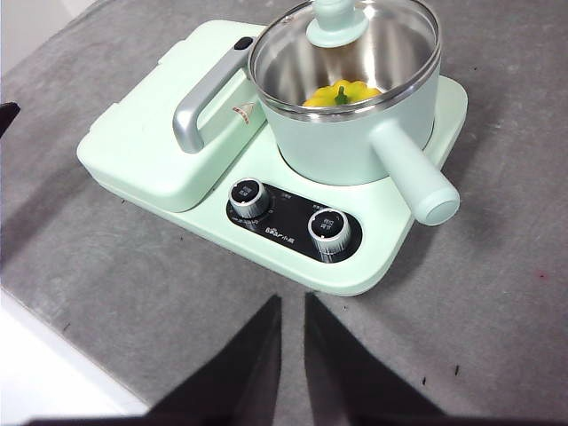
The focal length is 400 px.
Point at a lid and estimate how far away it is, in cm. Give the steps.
Location: (395, 55)
Edge pixels: (248, 62), (439, 59)
Span in pixels = sqrt((439 - 248)^2 + (62 - 59)^2) = 191 px
Real span: about 15.3 cm
Depth = focal length * real span / span in pixels = 400 * 15.3 / 191 = 32.0 cm
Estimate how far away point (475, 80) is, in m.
0.470
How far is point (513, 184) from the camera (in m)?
0.383
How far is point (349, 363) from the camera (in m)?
0.081
